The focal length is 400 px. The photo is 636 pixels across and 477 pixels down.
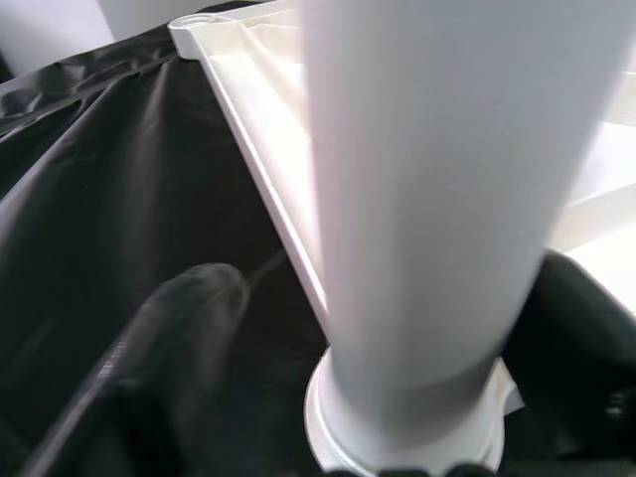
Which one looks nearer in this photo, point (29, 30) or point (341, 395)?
point (341, 395)

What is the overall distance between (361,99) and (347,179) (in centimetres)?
1.2

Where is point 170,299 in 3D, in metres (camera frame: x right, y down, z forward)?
(-0.027, 0.012, 0.072)

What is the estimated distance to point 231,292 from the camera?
83 millimetres

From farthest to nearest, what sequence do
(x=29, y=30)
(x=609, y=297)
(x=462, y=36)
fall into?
(x=29, y=30), (x=609, y=297), (x=462, y=36)

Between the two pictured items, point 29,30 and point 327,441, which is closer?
point 327,441

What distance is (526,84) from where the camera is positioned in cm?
4.8

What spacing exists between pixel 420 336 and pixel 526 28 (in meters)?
0.04

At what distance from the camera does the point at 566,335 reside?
0.209ft

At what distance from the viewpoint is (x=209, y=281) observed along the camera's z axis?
0.08 metres

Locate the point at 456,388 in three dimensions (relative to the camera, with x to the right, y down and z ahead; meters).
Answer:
(0.025, 0.028, 0.071)

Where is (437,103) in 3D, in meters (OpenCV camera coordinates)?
(0.015, -0.016, 0.049)

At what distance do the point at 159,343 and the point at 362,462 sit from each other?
47 millimetres

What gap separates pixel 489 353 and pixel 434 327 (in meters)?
0.01

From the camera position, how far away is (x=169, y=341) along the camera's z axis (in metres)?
0.06

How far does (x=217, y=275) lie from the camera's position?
83 mm

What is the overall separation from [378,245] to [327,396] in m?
0.04

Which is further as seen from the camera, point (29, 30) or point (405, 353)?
point (29, 30)

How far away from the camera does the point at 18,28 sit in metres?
0.81

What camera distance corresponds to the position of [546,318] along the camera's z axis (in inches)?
2.60

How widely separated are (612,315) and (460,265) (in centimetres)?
2.6

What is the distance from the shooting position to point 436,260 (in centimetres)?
6.1

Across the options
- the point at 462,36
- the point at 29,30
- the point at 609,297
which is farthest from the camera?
the point at 29,30
